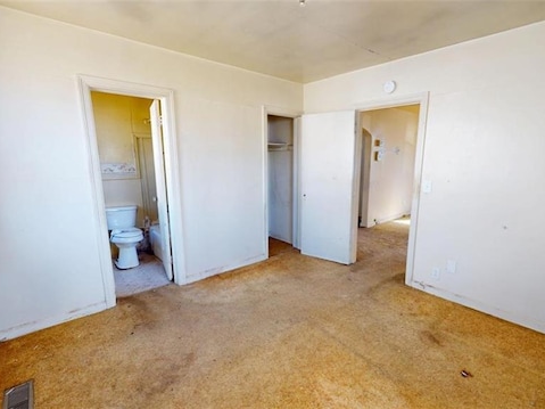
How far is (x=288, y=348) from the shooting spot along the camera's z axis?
6.49 ft

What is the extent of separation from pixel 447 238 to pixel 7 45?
371cm

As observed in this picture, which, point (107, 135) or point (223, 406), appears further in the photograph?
point (107, 135)

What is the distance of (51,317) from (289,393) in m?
1.99

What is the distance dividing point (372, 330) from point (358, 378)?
1.77 feet

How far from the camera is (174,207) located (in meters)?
2.85

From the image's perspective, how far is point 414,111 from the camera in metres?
5.87

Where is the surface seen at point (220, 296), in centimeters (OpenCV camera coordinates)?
(-49, 89, 274)

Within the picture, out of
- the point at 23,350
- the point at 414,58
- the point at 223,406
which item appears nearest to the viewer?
the point at 223,406

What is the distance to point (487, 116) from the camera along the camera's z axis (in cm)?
217

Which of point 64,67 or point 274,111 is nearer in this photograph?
point 64,67

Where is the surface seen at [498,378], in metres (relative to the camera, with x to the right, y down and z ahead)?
(1.39, 1.07, 1.63)

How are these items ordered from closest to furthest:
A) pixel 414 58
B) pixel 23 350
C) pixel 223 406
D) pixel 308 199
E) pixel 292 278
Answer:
pixel 223 406 < pixel 23 350 < pixel 414 58 < pixel 292 278 < pixel 308 199

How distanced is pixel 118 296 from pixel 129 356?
0.96m

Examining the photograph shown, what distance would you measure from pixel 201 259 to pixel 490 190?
9.22ft

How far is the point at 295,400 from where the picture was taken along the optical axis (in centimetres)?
154

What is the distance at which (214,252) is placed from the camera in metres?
3.19

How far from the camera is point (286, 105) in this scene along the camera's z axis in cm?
352

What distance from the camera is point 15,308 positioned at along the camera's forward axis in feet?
7.18

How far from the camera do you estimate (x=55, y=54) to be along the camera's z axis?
2.13 meters

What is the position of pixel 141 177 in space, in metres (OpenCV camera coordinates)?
(-1.84, -0.39, 4.12)

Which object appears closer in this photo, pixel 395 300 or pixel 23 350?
pixel 23 350

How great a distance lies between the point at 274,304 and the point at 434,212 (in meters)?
1.74
